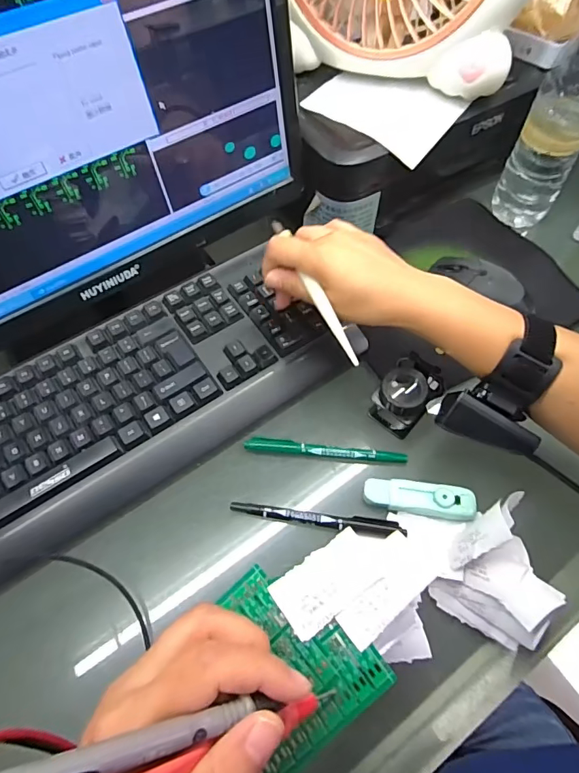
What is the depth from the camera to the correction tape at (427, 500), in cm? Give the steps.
Opposite edges: (363, 490), (477, 507)
True span across the view ≈ 9.3 cm
Apparent span = √((477 − 363)² + (507 − 490)²) = 115 px
Focal length ≈ 460 px
Depth = focal length × true span / apparent span = 460 × 9.3 / 115 = 37.2 cm
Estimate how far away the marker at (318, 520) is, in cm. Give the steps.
Opposite edges: (230, 509), (407, 531)
True span across the view ≈ 14.2 cm
Apparent span = √((407 − 230)² + (531 − 509)²) = 178 px
Depth = focal length × true span / apparent span = 460 × 14.2 / 178 = 36.7 cm
